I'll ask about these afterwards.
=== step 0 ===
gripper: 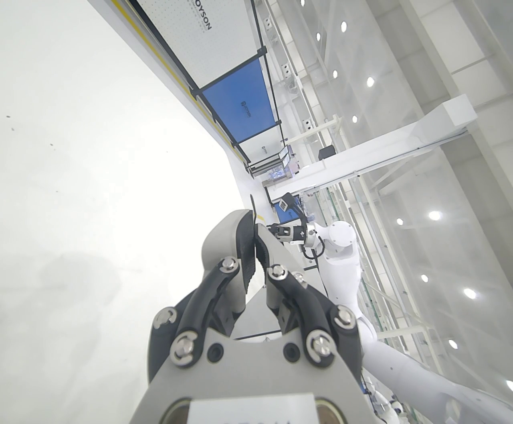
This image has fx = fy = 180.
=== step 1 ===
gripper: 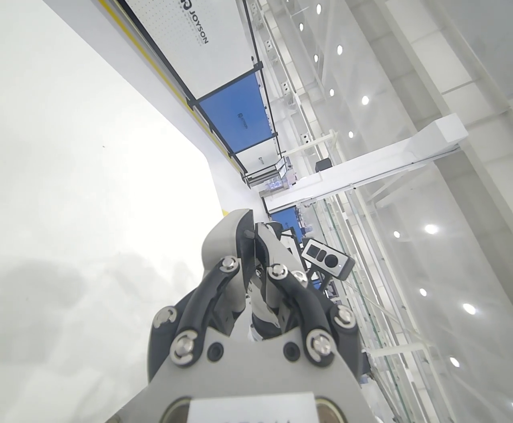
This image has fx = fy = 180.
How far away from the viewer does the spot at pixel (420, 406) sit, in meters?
approximately 3.7 meters
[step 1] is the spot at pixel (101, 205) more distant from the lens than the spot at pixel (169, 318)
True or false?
true
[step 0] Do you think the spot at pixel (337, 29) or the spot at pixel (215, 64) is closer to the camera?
the spot at pixel (215, 64)
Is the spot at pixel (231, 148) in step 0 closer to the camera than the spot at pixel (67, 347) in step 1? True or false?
false
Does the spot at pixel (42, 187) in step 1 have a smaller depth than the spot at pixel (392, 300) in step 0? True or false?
true
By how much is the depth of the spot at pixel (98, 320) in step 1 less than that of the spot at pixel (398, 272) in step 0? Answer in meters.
3.9 meters
